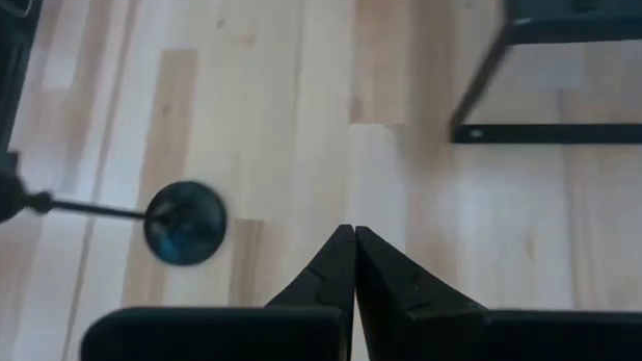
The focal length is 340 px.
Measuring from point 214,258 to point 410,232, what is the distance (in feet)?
0.508

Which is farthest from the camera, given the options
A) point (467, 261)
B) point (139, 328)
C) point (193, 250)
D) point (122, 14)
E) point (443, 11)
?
point (122, 14)

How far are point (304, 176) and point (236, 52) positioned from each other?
132mm

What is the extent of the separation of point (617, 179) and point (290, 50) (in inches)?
10.70

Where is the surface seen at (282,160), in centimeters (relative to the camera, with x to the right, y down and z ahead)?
(-3.2, -1.6, 27.7)

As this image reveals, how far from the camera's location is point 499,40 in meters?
0.145

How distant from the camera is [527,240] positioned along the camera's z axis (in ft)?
0.787

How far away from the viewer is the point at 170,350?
0.115 feet

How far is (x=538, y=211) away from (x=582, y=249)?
0.037 m

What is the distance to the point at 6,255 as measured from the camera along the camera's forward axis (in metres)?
0.296

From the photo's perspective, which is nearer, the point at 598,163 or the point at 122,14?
the point at 598,163

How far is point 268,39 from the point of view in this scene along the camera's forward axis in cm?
30.1

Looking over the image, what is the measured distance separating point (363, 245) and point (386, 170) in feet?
0.603

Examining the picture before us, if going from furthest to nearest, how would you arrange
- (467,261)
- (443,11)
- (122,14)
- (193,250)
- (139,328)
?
(122,14) > (443,11) > (193,250) > (467,261) > (139,328)

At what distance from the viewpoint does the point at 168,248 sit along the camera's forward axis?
0.260 metres

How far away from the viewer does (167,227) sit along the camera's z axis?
0.856 ft

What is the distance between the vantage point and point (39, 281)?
11.29 inches

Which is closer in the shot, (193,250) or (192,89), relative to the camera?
(193,250)

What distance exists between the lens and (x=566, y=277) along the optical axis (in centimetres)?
23.2

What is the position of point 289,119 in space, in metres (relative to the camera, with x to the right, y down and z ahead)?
(-0.027, -0.051, 0.283)

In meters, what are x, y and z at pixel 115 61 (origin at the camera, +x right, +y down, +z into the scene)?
(-0.195, -0.113, 0.320)

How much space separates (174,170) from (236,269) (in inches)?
4.01
